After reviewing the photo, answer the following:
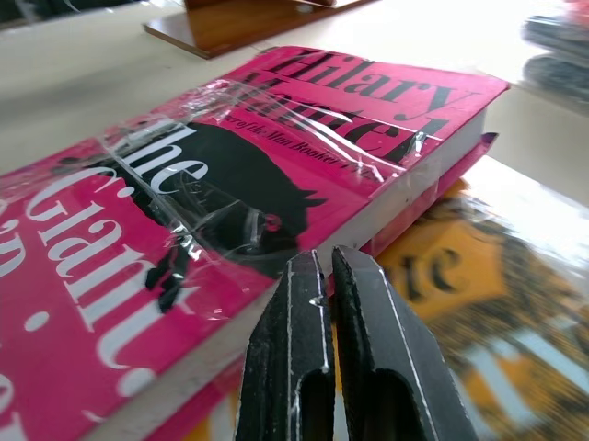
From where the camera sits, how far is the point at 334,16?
1.395ft

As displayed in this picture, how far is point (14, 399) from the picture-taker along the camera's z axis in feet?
0.299

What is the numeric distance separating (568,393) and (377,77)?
15.6 centimetres

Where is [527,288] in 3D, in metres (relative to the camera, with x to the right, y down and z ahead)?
(0.085, 0.025, 0.128)

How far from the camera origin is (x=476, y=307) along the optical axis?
12.5cm

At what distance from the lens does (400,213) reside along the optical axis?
0.141 meters

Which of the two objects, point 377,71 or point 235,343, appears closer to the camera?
point 235,343

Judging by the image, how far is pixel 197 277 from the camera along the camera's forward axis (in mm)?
110

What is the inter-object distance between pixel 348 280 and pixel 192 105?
0.159m

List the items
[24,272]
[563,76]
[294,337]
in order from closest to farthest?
[294,337] → [24,272] → [563,76]

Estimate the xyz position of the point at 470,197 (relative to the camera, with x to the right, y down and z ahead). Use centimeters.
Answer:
(8.6, -1.1, 17.0)

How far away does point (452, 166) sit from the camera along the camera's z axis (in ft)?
0.512

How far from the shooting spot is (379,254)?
152mm

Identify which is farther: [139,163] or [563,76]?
[563,76]

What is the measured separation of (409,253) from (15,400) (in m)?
0.138

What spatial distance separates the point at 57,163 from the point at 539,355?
0.695 ft

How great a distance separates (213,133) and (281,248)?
8.5 centimetres

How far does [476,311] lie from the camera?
124 millimetres

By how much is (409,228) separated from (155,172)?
0.113 metres

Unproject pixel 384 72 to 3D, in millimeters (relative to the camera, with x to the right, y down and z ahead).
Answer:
(51, -80, 193)

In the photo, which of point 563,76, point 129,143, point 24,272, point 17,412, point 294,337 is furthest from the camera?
point 563,76

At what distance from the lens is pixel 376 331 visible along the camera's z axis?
0.205ft

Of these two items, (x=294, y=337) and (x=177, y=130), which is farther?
(x=177, y=130)
